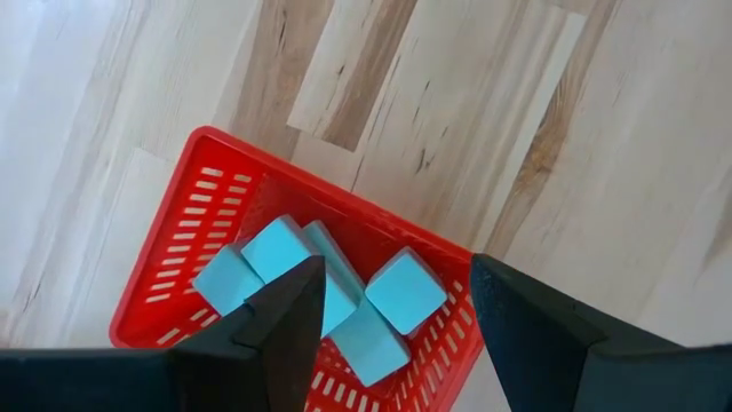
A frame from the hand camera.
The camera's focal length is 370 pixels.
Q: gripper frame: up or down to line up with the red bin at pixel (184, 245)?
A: Down
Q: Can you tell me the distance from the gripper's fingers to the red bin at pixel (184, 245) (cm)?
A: About 12.9 cm
